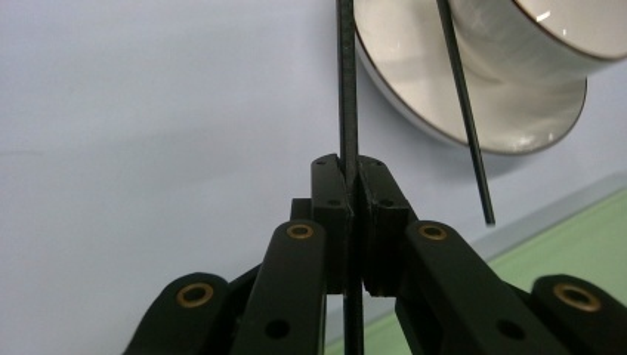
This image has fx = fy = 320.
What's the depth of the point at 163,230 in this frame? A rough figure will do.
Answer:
16cm
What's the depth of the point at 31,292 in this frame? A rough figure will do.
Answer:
14cm
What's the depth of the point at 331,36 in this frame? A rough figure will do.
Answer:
22cm
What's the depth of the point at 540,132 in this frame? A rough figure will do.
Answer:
21cm
